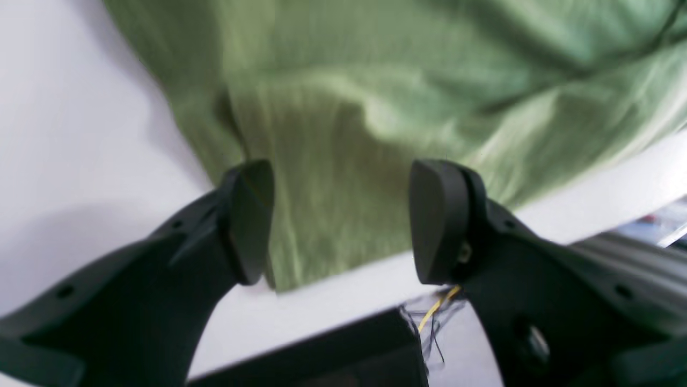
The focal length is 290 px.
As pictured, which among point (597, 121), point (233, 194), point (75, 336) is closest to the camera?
point (75, 336)

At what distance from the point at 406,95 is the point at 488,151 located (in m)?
0.07

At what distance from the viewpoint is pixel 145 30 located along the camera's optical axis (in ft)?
0.51

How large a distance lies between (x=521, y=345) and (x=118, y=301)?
0.288 feet

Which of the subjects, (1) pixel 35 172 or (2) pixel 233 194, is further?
(1) pixel 35 172

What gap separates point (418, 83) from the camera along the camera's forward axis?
187 millimetres

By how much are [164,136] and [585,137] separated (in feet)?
0.93

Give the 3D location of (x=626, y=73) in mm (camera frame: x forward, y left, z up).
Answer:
(212, -205, 91)

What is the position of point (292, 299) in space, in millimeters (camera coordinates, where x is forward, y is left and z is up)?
(198, 38, -69)

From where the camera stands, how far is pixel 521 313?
0.226ft

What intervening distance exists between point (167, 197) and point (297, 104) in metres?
0.10

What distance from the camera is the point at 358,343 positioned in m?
0.60

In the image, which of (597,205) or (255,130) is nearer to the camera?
(255,130)

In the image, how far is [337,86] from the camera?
175 millimetres

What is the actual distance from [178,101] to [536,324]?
0.19 meters

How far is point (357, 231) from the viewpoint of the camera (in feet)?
0.65

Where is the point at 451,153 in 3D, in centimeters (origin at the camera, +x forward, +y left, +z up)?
(19.2, -6.7, 2.9)

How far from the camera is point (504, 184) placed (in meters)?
0.21

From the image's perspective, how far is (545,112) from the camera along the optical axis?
20.3 centimetres

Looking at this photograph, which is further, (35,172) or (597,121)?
(597,121)

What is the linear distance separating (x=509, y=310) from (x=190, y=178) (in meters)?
0.17

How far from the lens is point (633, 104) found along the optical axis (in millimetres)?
205

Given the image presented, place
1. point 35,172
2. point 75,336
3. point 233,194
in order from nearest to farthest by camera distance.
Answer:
1. point 75,336
2. point 233,194
3. point 35,172
